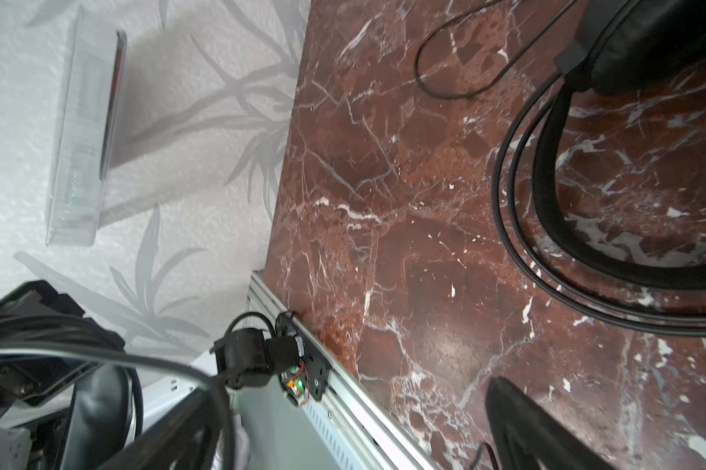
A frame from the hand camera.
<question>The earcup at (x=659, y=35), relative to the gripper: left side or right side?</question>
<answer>right</answer>
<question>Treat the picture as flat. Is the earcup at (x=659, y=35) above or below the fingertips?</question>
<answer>above</answer>
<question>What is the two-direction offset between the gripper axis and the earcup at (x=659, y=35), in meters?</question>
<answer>right: 0.17 meters; up: 0.11 meters</answer>
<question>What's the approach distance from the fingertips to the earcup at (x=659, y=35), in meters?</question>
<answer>0.11 meters</answer>
